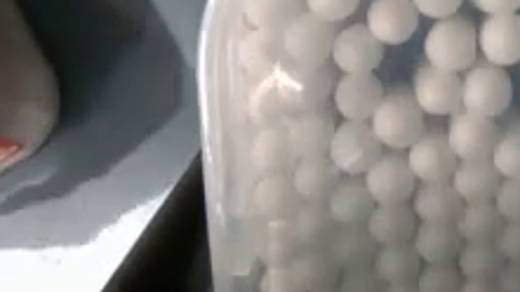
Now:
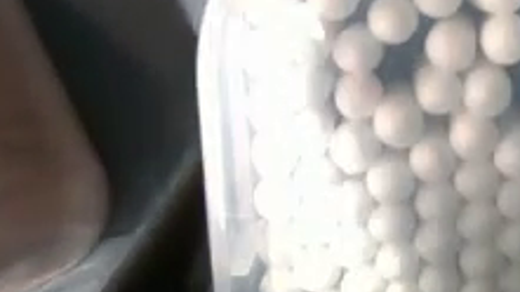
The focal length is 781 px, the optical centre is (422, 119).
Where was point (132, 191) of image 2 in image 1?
[82, 94]
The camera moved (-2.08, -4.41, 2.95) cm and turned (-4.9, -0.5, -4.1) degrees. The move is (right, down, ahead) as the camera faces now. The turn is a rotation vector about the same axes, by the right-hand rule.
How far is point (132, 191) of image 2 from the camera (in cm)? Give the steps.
Same point in image 1: (82, 94)
Lens distortion: small
With the camera's turn undone = (82, 94) rotated by (4.9, 0.5, 4.1) degrees = (93, 3)
Disparity in y = 3 - 191 = -188 px
Pixels from centre = 3 - 119 = -116 px
Depth = (focal length · move down - pixels from centre · move ahead) / disparity = (781 · (-4.41) - (-116) · 2.95) / (-188) = (-3444.21 - (-342.2)) / (-188) = -3102.01 / (-188) = 16.5 cm
